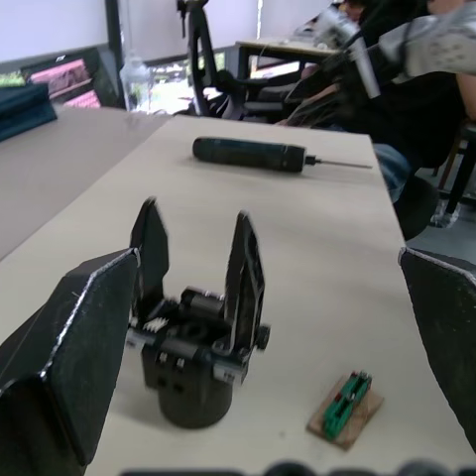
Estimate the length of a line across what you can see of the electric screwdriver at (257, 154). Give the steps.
True size ≈ 26.8 cm
Edge pixels: (192, 147), (371, 167)
Size in pixels = √((371 - 192)² + (167 - 147)²) = 180 px
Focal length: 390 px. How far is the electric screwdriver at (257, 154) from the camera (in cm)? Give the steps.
Distance = focal length × true size / size in pixels = 390 × 26.8 / 180 = 58.1 cm
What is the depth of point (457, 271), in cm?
7.9
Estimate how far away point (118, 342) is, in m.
0.08
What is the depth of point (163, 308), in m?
0.23
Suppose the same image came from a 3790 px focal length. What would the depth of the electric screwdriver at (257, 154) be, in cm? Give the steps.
Distance = focal length × true size / size in pixels = 3790 × 26.8 / 180 = 564.3 cm
